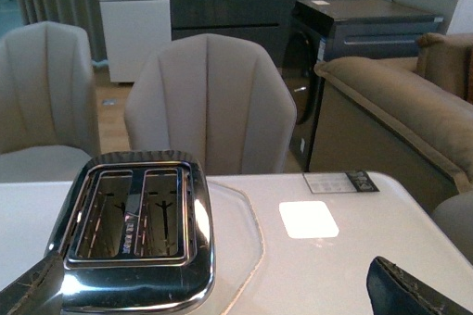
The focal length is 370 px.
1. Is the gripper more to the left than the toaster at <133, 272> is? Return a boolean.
False
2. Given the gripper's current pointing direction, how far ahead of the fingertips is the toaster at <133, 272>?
145 millimeters more.
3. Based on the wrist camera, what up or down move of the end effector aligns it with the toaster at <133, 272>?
It's 140 millimeters down.
